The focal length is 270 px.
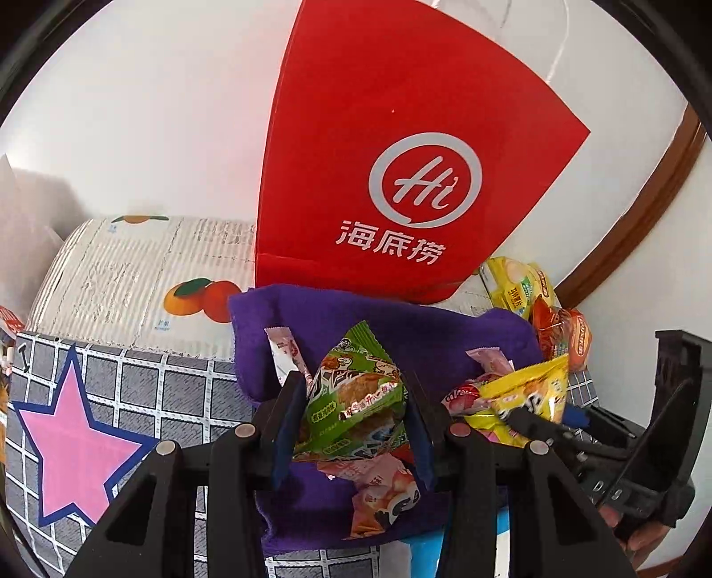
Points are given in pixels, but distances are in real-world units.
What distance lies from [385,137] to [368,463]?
0.650 ft

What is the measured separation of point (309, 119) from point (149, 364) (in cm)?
21.7

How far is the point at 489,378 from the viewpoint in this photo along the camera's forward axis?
9.39 inches

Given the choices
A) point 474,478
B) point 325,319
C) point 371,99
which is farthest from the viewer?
point 325,319

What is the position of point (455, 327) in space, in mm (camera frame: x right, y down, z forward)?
(113, 20, 283)

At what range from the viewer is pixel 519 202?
7.35 inches

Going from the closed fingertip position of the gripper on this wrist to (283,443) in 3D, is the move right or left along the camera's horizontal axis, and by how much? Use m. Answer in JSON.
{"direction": "left", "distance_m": 0.021}

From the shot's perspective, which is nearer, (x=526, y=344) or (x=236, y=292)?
(x=236, y=292)

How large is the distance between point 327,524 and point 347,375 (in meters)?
0.14

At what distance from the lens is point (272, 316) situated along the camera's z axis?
0.707 feet

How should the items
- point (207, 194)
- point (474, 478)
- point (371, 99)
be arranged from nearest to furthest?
point (474, 478) → point (371, 99) → point (207, 194)

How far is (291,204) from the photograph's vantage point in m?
0.18

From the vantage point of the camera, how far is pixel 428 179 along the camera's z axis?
16.9 centimetres

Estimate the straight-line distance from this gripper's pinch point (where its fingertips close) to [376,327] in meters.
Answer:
0.13

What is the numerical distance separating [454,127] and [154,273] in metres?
0.30

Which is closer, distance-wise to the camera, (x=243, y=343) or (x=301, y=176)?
(x=301, y=176)

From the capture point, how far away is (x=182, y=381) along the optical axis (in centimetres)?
18.4

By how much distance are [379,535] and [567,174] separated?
50.0 cm

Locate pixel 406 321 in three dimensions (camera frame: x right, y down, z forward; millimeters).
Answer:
(54, 12, 265)

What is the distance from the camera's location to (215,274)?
25.7cm

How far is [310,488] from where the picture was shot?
0.571 ft

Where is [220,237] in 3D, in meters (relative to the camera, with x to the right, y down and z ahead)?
(-0.152, -0.083, 0.285)

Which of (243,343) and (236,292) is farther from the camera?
(236,292)

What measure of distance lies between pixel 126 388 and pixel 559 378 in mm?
328

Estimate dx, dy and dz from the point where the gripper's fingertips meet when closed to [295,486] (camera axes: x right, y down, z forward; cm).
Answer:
(-4.2, 9.9, 4.1)

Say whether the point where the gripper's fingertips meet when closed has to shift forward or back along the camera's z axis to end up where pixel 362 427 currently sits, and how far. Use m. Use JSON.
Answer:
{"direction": "back", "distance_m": 0.036}

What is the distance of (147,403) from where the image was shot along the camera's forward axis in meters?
0.16
